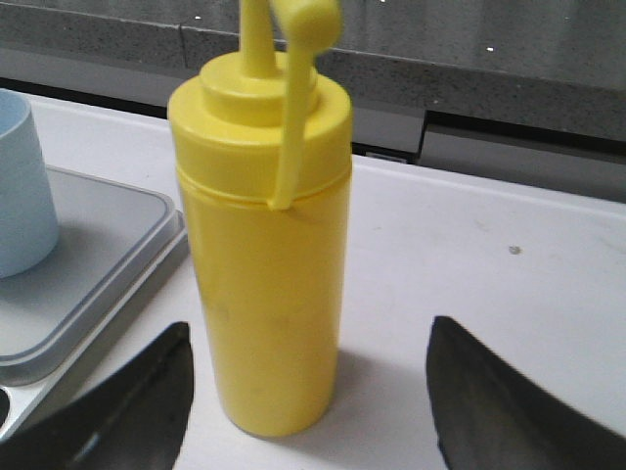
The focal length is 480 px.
Would you say the bottle is left or right of the gripper? Answer: left
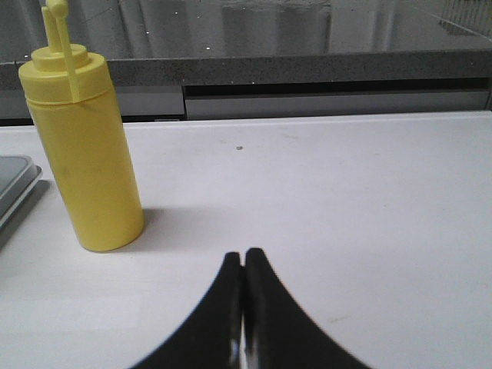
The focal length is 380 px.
Would you say the bottle is left or right of the gripper? Answer: left
